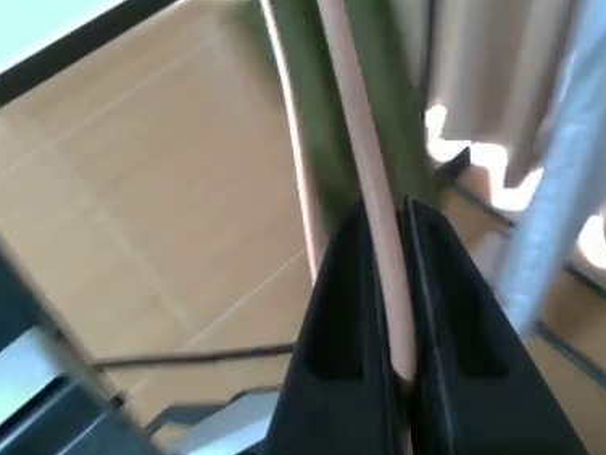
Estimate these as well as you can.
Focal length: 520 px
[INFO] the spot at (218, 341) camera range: 1162 millimetres
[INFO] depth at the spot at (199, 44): 1644 millimetres
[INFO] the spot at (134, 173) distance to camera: 1452 millimetres
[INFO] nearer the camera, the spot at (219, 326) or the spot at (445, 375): the spot at (445, 375)
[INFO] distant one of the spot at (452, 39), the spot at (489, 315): the spot at (452, 39)
